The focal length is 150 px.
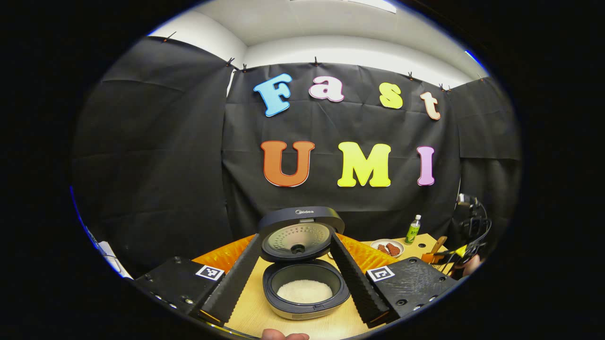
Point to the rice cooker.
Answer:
(305, 288)

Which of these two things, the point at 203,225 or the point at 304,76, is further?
the point at 304,76

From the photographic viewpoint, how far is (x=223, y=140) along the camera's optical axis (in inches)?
34.08

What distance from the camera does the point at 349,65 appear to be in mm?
777

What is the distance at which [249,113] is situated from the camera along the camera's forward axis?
87.0cm

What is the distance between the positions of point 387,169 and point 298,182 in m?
0.558

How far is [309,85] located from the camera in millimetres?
833

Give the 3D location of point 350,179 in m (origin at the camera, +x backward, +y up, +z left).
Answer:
(-0.857, -0.051, -0.288)

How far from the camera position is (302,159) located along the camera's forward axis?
2.867 feet

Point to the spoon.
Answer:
[437, 244]

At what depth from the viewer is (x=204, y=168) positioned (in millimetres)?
737

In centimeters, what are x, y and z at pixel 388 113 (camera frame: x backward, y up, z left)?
(-77.9, 42.2, -55.0)

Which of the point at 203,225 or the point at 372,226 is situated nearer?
the point at 203,225

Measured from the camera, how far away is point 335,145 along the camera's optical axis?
0.856 meters

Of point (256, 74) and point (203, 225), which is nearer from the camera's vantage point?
point (203, 225)

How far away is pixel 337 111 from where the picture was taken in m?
0.836

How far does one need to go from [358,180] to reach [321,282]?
2.164ft

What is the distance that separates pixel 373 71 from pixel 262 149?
1.009m

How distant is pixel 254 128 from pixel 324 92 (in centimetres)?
51.1
